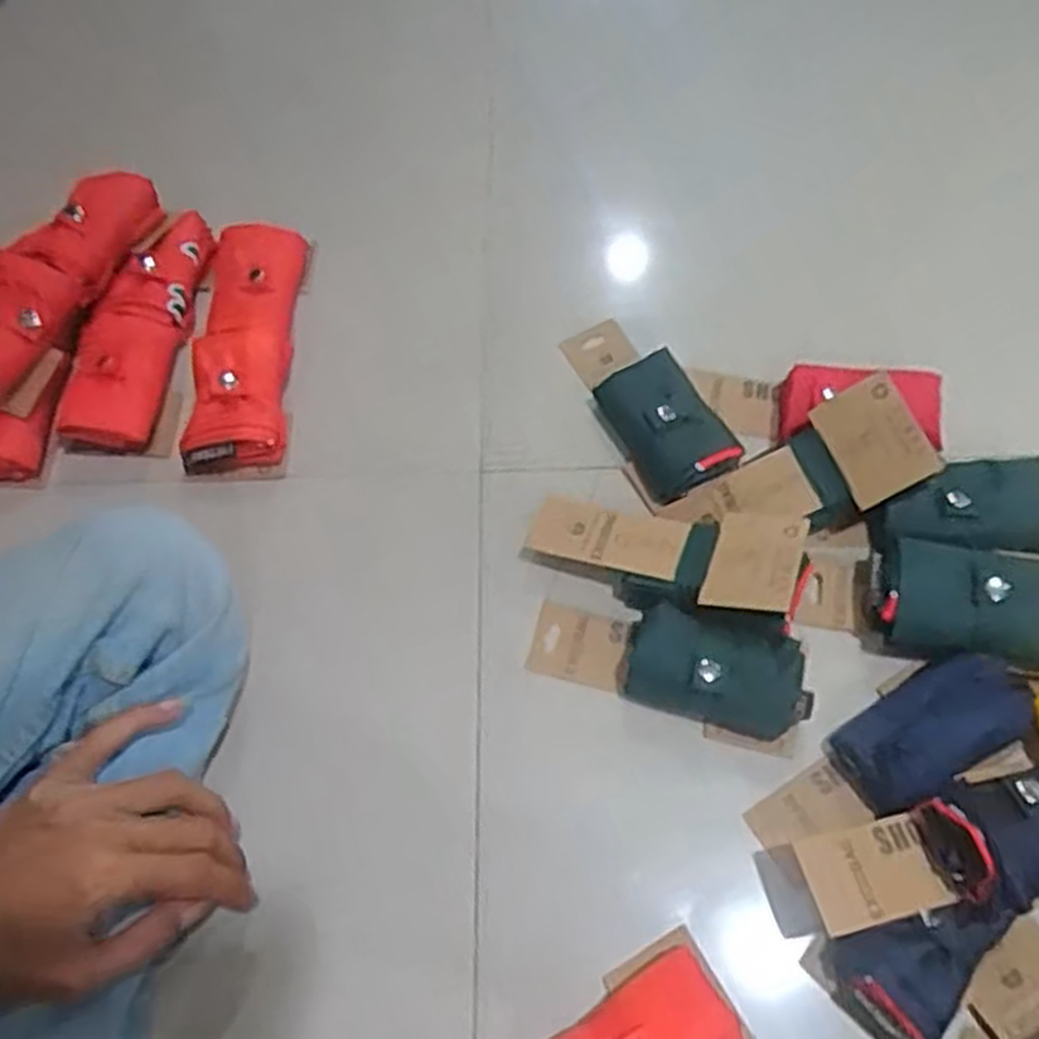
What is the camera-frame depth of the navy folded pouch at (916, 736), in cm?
48.2
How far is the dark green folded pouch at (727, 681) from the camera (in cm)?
50.8
